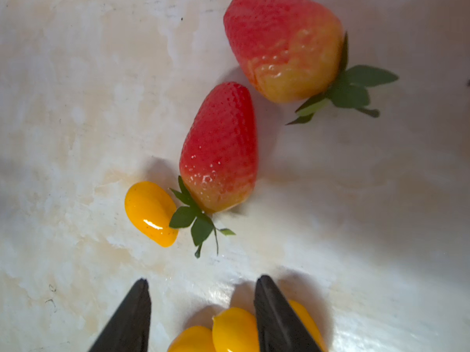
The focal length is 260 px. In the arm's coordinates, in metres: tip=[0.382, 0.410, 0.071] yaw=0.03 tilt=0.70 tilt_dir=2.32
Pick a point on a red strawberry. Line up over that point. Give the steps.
Red strawberry: pixel (218, 163)
Where the gripper would land: (254, 250)
Offset right in the image ≈ -0.008 m
Offset up in the image ≈ 0.044 m
Image right, in the arm's axes = (cos(yaw), sin(yaw)) = (cos(0.03), sin(0.03)) = (1.000, 0.030)
Image up, in the arm's axes = (-sin(yaw), cos(yaw)) = (-0.030, 1.000)
Move = offset right × image right + offset up × image up = -0.008 × (1.000, 0.030) + 0.044 × (-0.030, 1.000) = (-0.009, 0.044) m
New position = tip + move = (0.382, 0.410) + (-0.009, 0.044) = (0.373, 0.454) m
Length of the move = √((-0.009)² + 0.044²) = 0.045 m
Already lined up (within 0.02 m)? 0.045 ≥ 0.02, so no
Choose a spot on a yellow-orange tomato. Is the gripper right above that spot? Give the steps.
Yellow-orange tomato: pixel (148, 202)
Where the gripper would land: (254, 250)
Offset right in the image ≈ -0.054 m
Offset up in the image ≈ 0.023 m
Image right, in the arm's axes = (cos(yaw), sin(yaw)) = (cos(0.03), sin(0.03)) = (1.000, 0.030)
Image up, in the arm's axes = (-sin(yaw), cos(yaw)) = (-0.030, 1.000)
Move = offset right × image right + offset up × image up = -0.054 × (1.000, 0.030) + 0.023 × (-0.030, 1.000) = (-0.055, 0.021) m
New position = tip + move = (0.382, 0.410) + (-0.055, 0.021) = (0.327, 0.431) m
Length of the move = √((-0.055)² + 0.021²) = 0.059 m
Lined up (within 0.02 m)? 0.059 ≥ 0.02, so no
